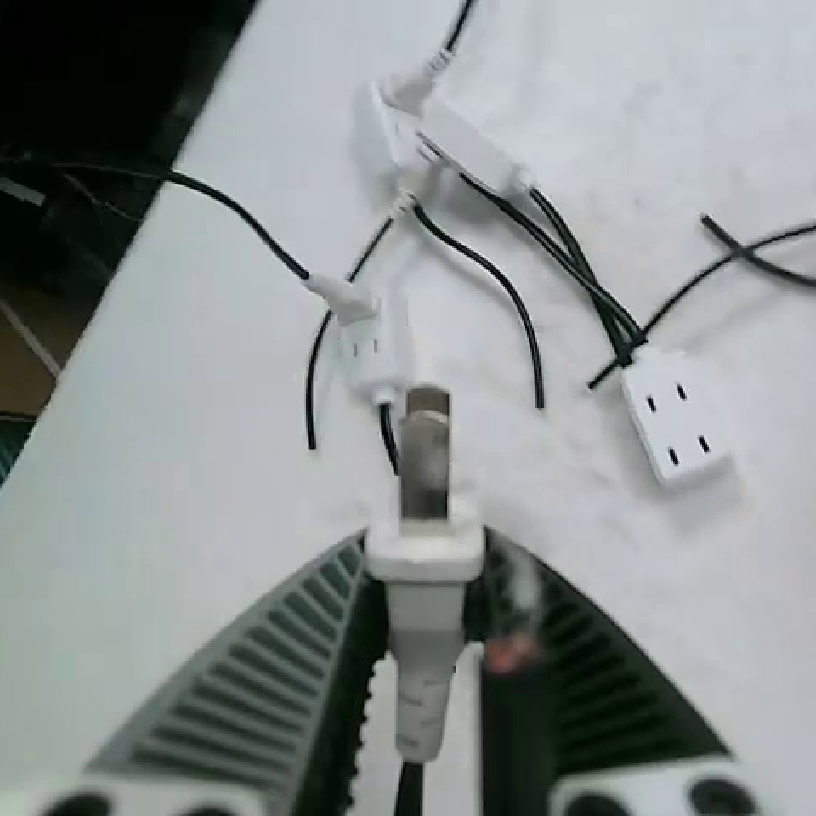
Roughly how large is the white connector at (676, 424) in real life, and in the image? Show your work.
Actual size ≈ 5.8 cm
Endpoints: (644, 346), (698, 477)
Size in pixels = √((698 − 644)² + (477 − 346)²) = 142 px
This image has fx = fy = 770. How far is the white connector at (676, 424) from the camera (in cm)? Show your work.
Distance from the camera = focal length × actual size / size in pixels = 770 × 5.8 / 142 = 31.5 cm
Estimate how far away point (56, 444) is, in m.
0.510
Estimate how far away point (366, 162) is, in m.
0.410
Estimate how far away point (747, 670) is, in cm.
28.9
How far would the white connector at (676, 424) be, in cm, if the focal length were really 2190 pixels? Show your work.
Distance from the camera = focal length × actual size / size in pixels = 2190 × 5.8 / 142 = 89.5 cm
